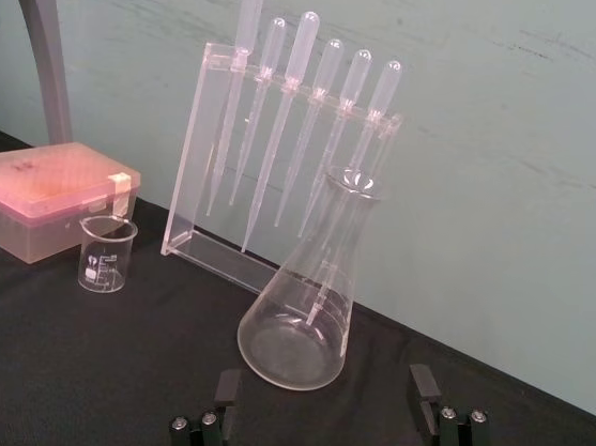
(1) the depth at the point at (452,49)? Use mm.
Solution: 544
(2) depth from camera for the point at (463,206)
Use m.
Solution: 0.594
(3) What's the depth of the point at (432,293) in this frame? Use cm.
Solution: 64.7
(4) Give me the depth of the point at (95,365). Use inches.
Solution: 10.4
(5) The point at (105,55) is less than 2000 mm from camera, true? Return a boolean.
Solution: true
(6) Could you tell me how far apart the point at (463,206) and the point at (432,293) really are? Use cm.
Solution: 14.5
